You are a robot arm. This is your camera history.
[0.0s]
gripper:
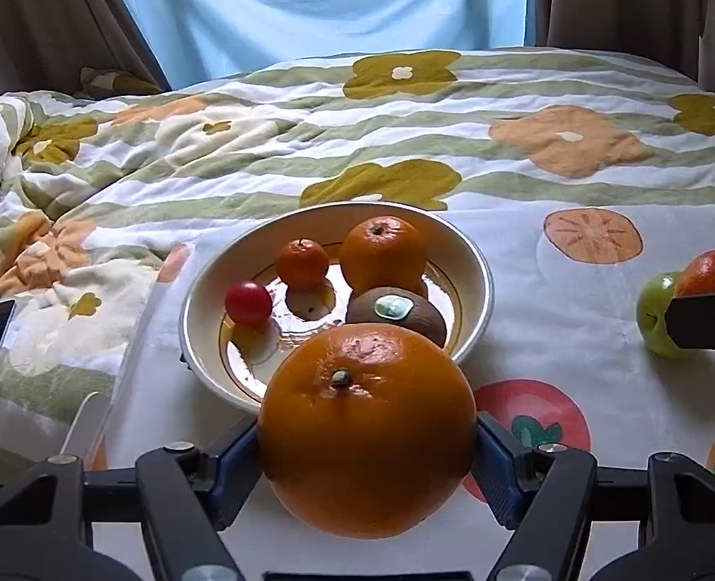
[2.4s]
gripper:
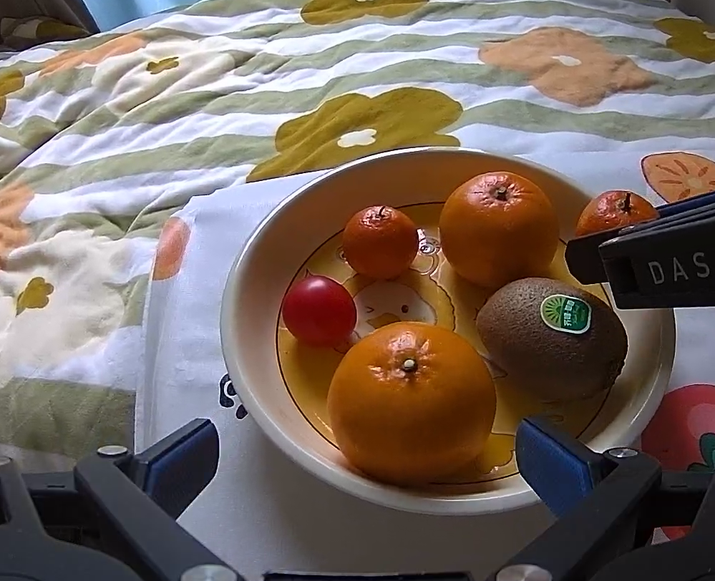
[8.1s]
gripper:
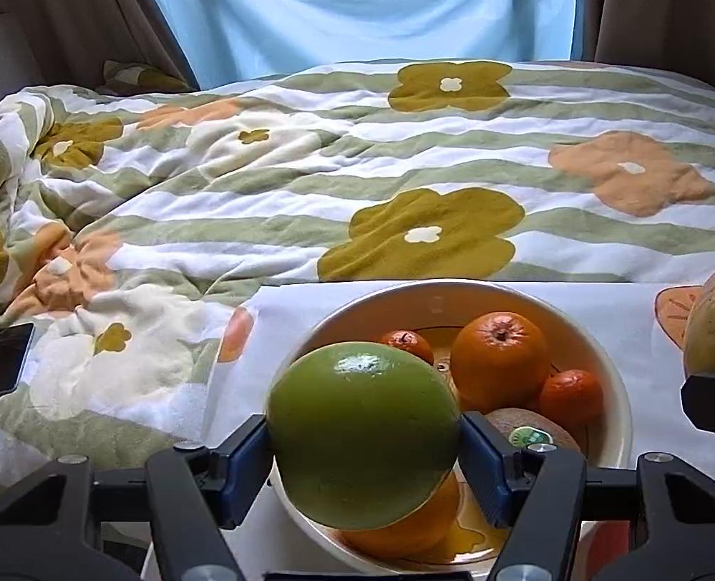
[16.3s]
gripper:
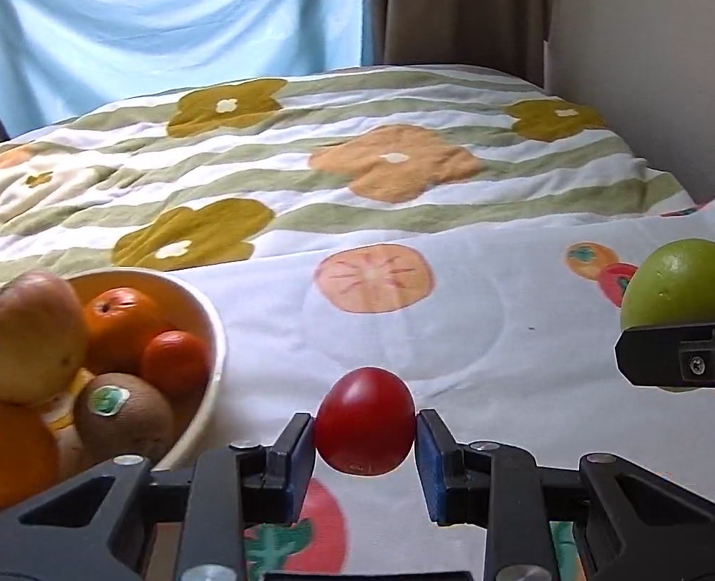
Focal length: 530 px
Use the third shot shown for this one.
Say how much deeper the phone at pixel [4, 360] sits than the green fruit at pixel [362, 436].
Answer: 51.9 cm
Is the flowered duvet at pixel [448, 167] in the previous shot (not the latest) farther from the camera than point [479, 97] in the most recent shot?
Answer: no
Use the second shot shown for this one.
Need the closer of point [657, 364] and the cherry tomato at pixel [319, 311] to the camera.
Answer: point [657, 364]
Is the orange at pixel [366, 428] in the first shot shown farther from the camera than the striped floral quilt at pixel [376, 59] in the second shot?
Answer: no
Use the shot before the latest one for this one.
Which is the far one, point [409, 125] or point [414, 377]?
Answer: point [409, 125]
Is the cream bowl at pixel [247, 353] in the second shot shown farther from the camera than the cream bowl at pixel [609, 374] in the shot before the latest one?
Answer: no
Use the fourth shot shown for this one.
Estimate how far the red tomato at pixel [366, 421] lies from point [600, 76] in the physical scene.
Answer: 133.9 cm
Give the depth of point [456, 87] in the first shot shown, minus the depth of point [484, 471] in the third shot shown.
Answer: 97.6 cm
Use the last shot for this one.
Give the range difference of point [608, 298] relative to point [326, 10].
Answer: -109.5 cm
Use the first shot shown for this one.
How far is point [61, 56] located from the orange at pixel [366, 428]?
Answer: 183.6 cm
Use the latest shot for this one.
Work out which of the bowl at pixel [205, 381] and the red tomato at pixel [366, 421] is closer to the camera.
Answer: the red tomato
